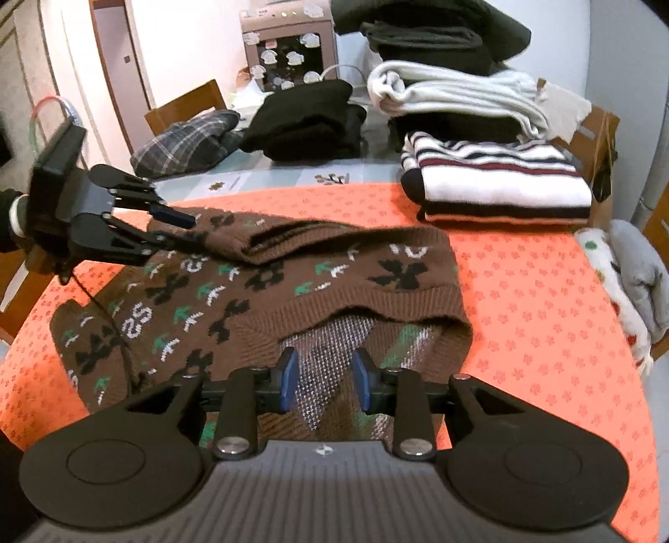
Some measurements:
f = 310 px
[request] In this picture, how far from the camera is the folded striped sweater at (498, 180)? A rough figure will do.
[reply] The depth is 12 inches.
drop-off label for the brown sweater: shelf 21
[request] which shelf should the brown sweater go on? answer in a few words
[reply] shelf 21
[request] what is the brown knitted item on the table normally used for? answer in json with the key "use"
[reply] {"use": "wearing to keep warm"}
[request] Tell which is farther away: the spot at (289, 46) or the orange tablecloth at (544, 293).
[reply] It would be the spot at (289, 46).
[request] Find the depth of the brown knitted sweater at (318, 267). A rough figure will do.
[reply] 12 inches.
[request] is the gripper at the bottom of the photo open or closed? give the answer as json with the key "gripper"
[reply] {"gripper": "open"}
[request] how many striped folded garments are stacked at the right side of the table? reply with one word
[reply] one
[request] Compare the depth of the spot at (404, 404) and the spot at (246, 272); which is closer to the camera?
[reply] Going with the spot at (404, 404).
